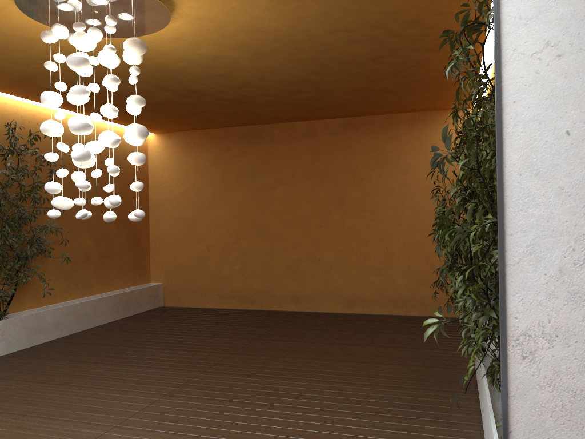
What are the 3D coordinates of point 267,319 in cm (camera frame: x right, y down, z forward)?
(-36, 145, 739)

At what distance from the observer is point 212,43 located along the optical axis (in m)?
4.38

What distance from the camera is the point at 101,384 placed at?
15.0 feet

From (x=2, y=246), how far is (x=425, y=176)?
5.58 meters

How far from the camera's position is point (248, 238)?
829 centimetres

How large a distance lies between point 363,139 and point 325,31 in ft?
12.0

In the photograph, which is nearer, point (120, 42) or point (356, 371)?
point (120, 42)

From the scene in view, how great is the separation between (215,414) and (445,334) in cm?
235

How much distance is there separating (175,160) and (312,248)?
9.34ft

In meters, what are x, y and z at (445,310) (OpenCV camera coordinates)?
(2.22, 1.32, 7.36)

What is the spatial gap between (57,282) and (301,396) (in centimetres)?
422

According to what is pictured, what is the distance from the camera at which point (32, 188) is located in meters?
6.07

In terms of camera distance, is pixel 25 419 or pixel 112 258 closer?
pixel 25 419

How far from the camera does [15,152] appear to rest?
6.18m

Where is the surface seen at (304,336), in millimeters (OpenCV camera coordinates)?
(145, 1445, 6268)

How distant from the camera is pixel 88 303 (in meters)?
7.00

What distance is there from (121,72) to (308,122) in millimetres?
3423

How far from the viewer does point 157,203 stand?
347 inches

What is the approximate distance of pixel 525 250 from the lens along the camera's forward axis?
1.80 metres

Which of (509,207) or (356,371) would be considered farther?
(356,371)

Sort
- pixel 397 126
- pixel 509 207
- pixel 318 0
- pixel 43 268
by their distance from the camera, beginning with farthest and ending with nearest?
pixel 397 126
pixel 43 268
pixel 318 0
pixel 509 207

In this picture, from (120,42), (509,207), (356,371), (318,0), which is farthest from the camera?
(356,371)

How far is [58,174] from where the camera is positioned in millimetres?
3482
